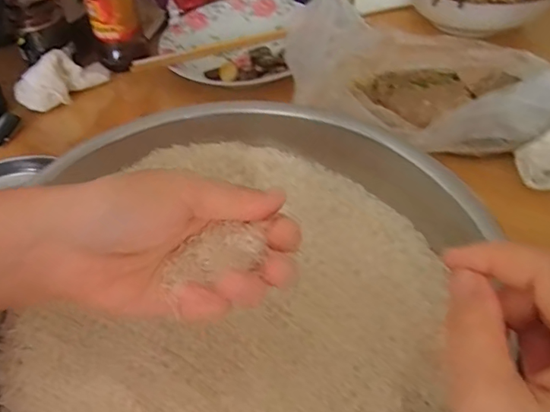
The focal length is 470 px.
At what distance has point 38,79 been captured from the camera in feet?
1.690

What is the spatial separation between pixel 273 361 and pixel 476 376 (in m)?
0.121

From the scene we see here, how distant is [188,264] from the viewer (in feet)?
0.762

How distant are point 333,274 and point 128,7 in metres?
0.406

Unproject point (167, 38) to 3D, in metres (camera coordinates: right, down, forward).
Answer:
(-0.133, -0.206, 0.578)

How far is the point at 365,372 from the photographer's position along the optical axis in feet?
0.851

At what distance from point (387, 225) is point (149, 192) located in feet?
0.562

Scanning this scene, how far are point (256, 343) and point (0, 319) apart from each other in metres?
0.151

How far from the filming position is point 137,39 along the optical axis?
23.35 inches

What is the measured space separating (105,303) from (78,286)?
0.016 metres

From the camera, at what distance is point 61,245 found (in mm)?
203

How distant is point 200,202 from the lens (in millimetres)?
213

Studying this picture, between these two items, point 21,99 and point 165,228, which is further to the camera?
point 21,99

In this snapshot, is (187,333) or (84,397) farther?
(187,333)

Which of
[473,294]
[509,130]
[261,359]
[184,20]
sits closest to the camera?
[473,294]

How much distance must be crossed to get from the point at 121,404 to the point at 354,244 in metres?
0.178

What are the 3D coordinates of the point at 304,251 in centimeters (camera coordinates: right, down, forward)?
(1.9, 3.2, 33.3)

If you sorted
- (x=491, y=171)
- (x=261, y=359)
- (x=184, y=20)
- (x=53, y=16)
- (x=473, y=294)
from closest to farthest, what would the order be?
(x=473, y=294), (x=261, y=359), (x=491, y=171), (x=53, y=16), (x=184, y=20)

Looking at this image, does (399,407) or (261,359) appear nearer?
(399,407)

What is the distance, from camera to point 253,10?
0.620 meters

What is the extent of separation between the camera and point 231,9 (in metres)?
0.617

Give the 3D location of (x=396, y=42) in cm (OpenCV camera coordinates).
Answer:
(12.0, -16.6, 51.2)

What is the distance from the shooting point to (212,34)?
1.991 feet
